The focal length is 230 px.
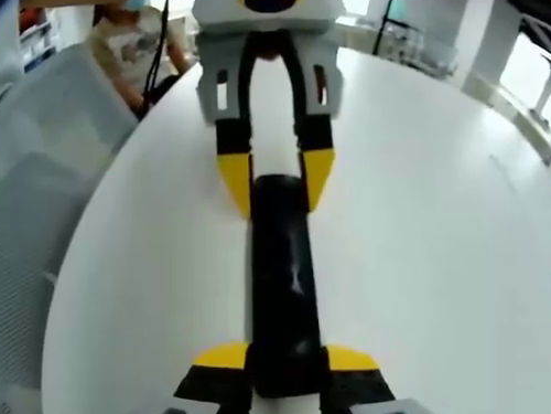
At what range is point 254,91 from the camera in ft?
1.022

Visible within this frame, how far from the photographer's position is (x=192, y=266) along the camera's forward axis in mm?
149

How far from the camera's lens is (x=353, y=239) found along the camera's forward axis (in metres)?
0.168

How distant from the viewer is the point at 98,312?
12.0 centimetres

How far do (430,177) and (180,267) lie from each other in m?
0.265

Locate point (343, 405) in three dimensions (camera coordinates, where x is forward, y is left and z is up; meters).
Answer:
(0.053, -0.022, -0.064)

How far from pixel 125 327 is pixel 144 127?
235 mm

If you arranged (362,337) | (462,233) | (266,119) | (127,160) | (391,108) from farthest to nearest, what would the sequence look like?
(391,108) → (266,119) → (127,160) → (462,233) → (362,337)

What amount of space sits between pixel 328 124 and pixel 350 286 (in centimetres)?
10.8

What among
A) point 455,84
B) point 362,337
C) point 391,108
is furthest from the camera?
point 455,84

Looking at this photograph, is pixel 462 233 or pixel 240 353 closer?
pixel 240 353

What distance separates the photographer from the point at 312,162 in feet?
0.493

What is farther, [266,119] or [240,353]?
[266,119]

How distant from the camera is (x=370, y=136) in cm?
25.6

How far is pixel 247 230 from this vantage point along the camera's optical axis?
0.553 ft

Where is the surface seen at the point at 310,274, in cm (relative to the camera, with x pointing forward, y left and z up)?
(13.1, -2.0, -3.9)

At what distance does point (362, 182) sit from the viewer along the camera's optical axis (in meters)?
0.206

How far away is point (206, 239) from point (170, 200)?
2.06 inches

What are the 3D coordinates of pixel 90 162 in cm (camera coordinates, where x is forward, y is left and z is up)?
(22.1, 22.9, 6.2)

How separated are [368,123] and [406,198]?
128 millimetres

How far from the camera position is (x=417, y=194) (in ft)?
0.666

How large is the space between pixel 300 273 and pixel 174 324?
86mm

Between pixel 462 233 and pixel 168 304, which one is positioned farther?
pixel 462 233
